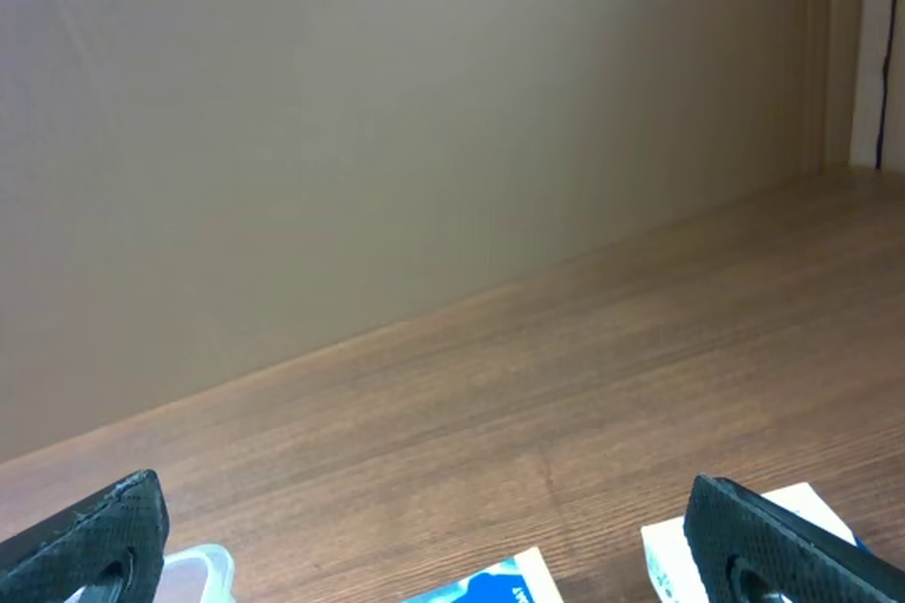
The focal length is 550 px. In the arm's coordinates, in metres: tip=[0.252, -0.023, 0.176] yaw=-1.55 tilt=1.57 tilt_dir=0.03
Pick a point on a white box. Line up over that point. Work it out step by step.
White box: pixel (674, 560)
Spot straight below the gripper: below the picture
Error right in the picture ≈ 0.055 m
Error up in the picture ≈ 0.094 m
Picture right, in the arm's axes = (cos(yaw), sin(yaw)) = (cos(-1.55), sin(-1.55)) = (0.021, -1.000)
Picture up, in the arm's axes = (-sin(yaw), cos(yaw)) = (1.000, 0.021)
Move = error right × picture right + error up × picture up = 0.055 × (0.021, -1.000) + 0.094 × (1.000, 0.021) = (0.095, -0.053) m
Target = tip + move = (0.252, -0.023) + (0.095, -0.053) = (0.347, -0.076) m
Length of the move = √(0.095² + (-0.053)²) = 0.109 m
Lined up to begin with (within 0.02 m)? 0.109 ≥ 0.02, so no
